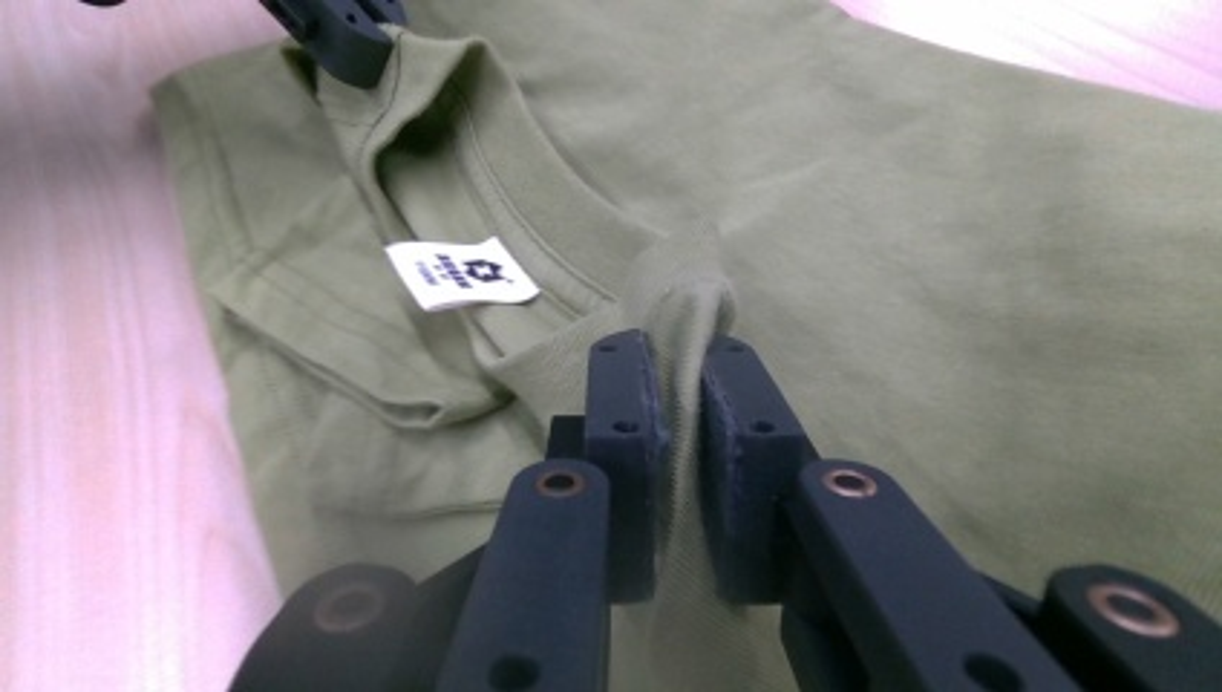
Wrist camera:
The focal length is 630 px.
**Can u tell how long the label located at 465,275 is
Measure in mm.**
Approximately 32 millimetres.

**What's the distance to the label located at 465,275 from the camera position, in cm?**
About 17.0 centimetres from the camera.

